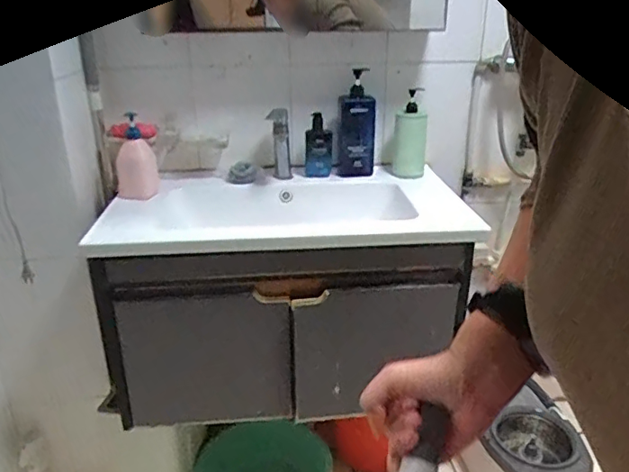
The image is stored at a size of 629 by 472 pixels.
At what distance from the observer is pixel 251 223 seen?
136.2cm

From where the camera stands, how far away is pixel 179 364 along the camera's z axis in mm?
1200

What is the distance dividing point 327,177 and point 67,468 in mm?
1065

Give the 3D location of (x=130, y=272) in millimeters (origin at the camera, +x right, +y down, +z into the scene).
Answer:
(-366, 72, 1069)

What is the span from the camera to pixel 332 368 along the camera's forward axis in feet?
3.87

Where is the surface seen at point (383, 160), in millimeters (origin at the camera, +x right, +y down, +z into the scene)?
(189, -205, 1473)

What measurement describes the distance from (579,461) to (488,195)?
2.394 feet

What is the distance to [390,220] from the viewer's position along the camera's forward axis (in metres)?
1.40

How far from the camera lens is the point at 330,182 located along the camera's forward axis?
4.726 feet

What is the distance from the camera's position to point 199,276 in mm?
1112

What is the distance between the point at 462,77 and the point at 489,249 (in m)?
0.51

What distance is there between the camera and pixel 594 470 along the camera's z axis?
1314mm

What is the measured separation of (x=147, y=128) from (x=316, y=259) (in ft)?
1.89

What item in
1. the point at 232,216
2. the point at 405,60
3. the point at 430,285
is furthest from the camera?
the point at 405,60

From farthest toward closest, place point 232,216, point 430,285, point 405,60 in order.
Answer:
point 405,60 > point 232,216 > point 430,285

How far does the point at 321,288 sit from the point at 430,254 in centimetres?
24.4

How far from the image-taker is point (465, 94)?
4.864ft

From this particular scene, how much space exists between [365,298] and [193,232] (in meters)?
0.45

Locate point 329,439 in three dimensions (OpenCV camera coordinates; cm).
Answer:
(4.3, 57.1, 151.7)

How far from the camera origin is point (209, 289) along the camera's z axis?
3.734 feet

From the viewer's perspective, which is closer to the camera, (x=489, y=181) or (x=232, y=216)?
(x=232, y=216)

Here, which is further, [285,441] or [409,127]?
[285,441]
